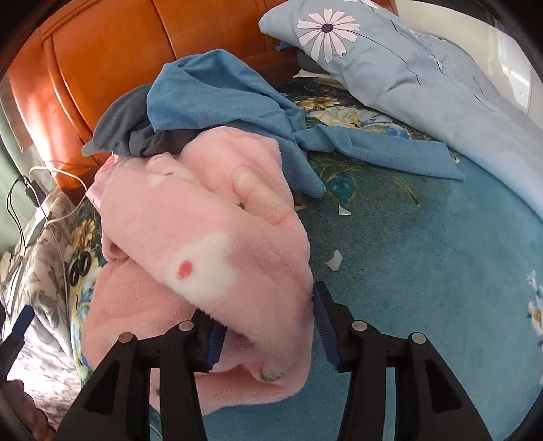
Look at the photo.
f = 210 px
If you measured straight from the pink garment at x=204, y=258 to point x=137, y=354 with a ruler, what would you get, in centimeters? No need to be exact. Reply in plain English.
5 centimetres
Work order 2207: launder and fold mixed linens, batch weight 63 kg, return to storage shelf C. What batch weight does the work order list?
63 kg
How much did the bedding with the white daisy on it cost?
I can't tell its price from a photo.
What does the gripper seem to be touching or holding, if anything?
Pink, fuzzy fabric, by the look of it.
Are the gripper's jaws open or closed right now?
The gripper is open, with a gap between its two black fingers.
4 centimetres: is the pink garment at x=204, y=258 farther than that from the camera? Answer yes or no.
yes
